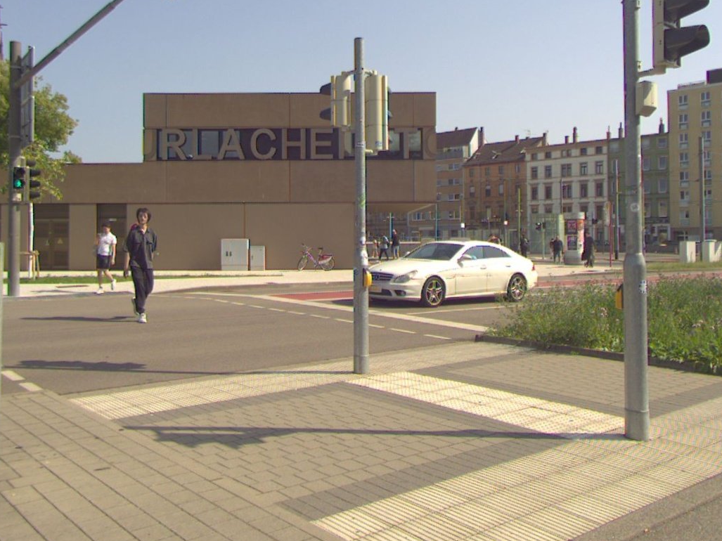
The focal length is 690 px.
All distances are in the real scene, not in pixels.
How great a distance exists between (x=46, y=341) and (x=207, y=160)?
2184cm

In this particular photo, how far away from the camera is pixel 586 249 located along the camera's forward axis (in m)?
36.6

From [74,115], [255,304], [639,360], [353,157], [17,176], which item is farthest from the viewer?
[74,115]

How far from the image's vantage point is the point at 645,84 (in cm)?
505

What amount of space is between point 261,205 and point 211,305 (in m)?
17.3

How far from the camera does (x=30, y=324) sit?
404 inches

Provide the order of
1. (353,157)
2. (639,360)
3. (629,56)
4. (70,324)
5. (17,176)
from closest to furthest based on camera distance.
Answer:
1. (629,56)
2. (353,157)
3. (639,360)
4. (70,324)
5. (17,176)

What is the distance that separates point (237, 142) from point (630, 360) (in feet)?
80.5

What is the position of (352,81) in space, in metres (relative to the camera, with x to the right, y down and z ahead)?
(-0.10, -1.95, 7.31)

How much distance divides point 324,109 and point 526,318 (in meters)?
4.28

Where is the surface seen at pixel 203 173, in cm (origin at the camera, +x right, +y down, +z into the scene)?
(-693, -406, 2978)

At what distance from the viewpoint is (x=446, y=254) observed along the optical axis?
1531cm

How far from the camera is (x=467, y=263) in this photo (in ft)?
51.2

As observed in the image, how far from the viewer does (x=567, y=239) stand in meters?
38.7

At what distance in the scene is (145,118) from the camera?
96.8 ft

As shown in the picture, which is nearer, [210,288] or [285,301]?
[285,301]

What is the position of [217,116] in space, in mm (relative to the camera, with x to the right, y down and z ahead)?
(-6317, -6490, 29736)

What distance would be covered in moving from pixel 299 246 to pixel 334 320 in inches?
733

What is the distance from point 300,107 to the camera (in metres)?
29.9

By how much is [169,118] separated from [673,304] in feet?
79.8

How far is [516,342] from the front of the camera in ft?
31.1

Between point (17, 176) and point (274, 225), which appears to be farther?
point (274, 225)

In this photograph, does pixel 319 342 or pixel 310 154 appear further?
pixel 310 154
